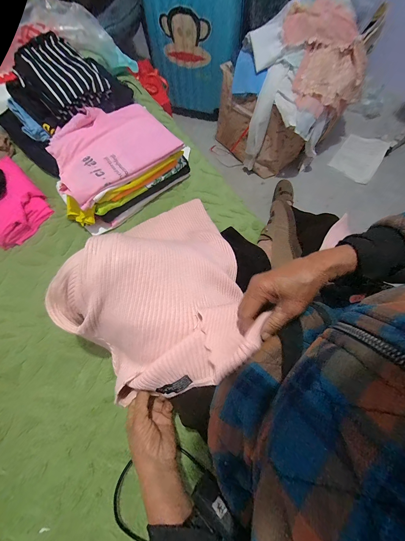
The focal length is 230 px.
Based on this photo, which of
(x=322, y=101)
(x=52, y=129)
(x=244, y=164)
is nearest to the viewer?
(x=52, y=129)

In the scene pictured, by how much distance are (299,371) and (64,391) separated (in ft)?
1.561

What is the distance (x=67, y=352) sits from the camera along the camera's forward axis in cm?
46.9

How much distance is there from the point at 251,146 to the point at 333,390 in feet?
3.516

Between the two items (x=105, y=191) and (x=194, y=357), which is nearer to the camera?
(x=194, y=357)

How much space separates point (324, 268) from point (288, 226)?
0.307 meters

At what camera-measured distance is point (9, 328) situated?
0.496m

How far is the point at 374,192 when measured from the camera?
3.728 feet

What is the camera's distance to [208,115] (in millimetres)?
1261

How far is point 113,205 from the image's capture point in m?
0.513

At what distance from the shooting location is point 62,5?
2.040ft

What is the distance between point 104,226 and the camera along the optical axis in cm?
55.1

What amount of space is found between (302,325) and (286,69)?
3.041 feet

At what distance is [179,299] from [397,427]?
269 mm

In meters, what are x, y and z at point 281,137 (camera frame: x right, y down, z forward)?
(0.328, -0.555, 0.944)

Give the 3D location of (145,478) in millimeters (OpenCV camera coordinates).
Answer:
(-70, 256, 279)

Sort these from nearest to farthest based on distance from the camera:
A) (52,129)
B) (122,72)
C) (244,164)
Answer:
(52,129) < (122,72) < (244,164)

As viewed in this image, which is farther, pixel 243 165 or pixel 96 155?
pixel 243 165

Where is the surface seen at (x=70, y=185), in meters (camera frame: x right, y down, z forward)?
(-0.278, -0.179, 0.473)

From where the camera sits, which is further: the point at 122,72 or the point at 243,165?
the point at 243,165

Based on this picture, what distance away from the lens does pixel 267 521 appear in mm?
127

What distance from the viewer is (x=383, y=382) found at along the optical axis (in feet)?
0.402

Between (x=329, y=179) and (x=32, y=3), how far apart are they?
126.8 centimetres
